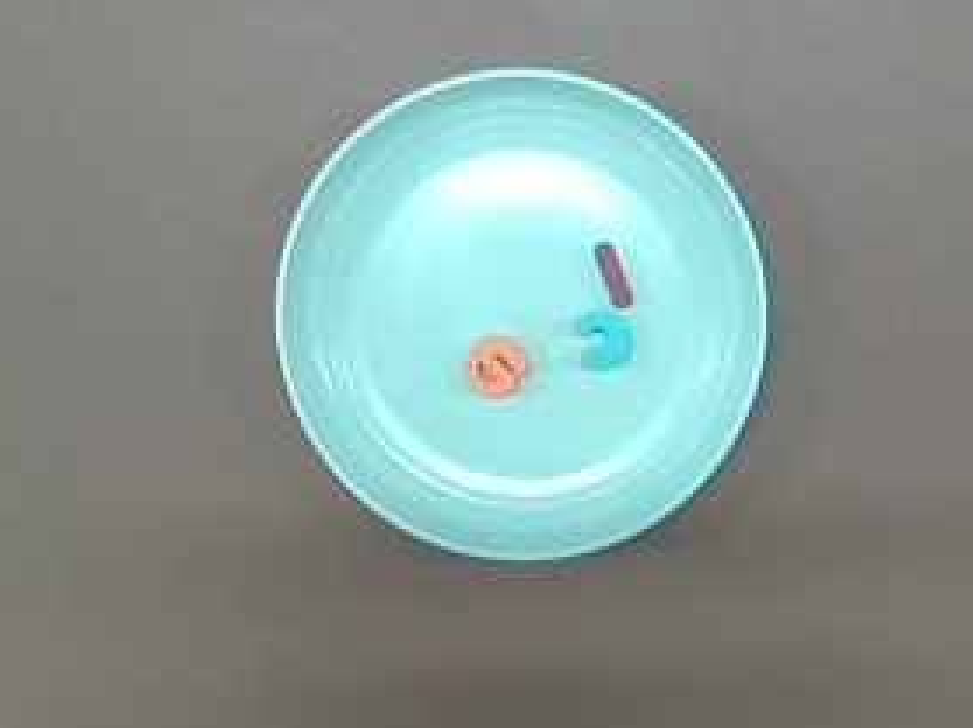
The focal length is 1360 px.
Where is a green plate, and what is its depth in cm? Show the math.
Position in the image: (477, 187)
Endpoints: (345, 140), (697, 492)
Apparent span = √((697 − 345)² + (492 − 140)²) = 498 px
Physical span ≈ 19.8 cm
Distance from the camera = focal length × physical span ÷ apparent span = 1360 × 19.8 ÷ 498 = 54.1 cm
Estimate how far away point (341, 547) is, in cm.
57.5
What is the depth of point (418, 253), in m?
0.56
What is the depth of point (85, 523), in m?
0.57
